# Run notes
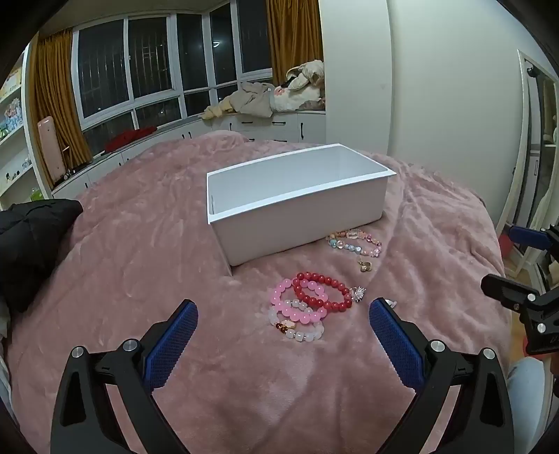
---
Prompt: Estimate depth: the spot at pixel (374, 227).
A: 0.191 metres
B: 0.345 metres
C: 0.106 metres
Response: B

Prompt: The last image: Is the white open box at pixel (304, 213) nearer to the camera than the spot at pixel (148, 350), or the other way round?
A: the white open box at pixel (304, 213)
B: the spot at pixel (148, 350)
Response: B

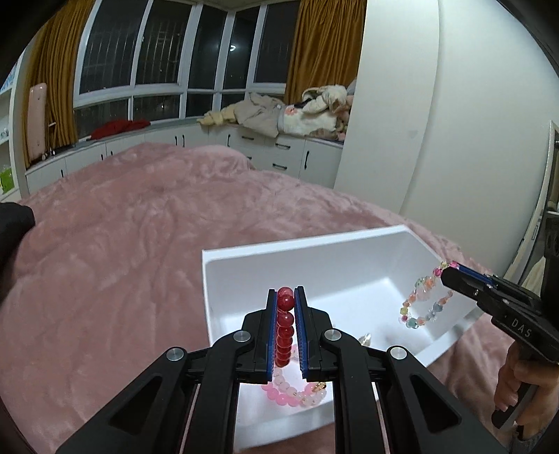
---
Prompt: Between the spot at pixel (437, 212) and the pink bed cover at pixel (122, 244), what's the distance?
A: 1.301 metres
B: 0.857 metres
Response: A

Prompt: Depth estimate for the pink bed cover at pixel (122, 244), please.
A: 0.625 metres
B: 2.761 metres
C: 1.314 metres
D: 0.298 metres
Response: D

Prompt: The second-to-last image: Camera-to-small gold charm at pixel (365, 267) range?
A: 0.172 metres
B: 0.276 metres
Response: B

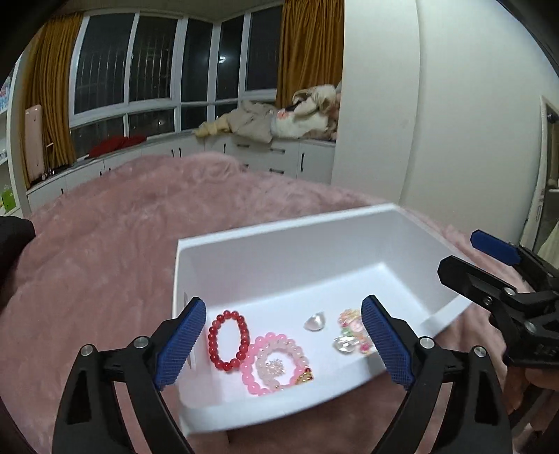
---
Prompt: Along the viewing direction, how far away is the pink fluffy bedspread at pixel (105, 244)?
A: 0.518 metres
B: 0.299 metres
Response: B

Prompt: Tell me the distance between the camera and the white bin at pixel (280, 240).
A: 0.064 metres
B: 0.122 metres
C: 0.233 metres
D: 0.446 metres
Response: C

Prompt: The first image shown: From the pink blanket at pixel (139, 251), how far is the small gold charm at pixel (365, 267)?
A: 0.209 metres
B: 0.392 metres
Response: B

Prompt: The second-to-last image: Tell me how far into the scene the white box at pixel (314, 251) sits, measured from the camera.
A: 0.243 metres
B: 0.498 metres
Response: A

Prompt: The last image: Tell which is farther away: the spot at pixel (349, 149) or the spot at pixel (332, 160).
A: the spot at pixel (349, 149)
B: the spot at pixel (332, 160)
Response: B

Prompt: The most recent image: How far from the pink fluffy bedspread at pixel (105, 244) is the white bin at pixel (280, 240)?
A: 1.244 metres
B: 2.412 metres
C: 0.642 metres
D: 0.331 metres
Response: D

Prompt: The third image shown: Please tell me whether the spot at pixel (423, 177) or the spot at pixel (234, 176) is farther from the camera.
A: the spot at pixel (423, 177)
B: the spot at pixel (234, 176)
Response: A

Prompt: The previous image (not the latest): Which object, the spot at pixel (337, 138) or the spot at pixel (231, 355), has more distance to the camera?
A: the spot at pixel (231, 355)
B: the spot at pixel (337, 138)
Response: B

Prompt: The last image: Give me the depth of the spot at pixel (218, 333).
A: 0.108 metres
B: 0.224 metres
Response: B

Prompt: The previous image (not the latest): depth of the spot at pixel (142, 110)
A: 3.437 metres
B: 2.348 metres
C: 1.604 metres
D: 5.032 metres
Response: C

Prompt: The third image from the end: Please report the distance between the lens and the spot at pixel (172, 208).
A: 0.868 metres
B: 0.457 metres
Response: B

